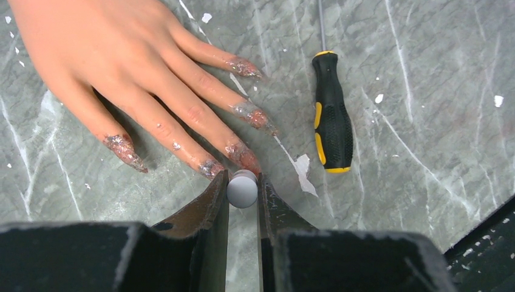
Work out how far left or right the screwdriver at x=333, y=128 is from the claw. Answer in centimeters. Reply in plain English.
Taken left-right from the claw, the screwdriver at x=333, y=128 is located 5.7 cm to the right.
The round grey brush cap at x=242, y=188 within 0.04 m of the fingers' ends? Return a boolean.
true
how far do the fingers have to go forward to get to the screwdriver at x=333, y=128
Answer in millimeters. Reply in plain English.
For the fingertips to be even with the screwdriver at x=333, y=128, the arm must advance 40 mm.
